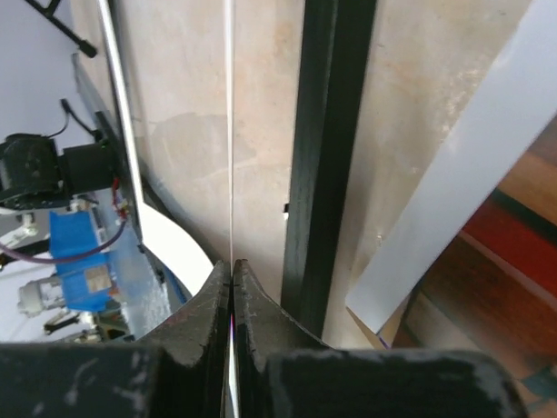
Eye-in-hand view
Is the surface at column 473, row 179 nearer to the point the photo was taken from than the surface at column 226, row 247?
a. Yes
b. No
a. Yes
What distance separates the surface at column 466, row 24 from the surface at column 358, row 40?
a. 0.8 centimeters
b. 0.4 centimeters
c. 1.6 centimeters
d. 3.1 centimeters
d. 3.1 centimeters
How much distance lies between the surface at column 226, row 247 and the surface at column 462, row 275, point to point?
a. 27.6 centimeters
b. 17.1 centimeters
b. 17.1 centimeters
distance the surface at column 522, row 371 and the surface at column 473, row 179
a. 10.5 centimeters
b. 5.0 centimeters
b. 5.0 centimeters
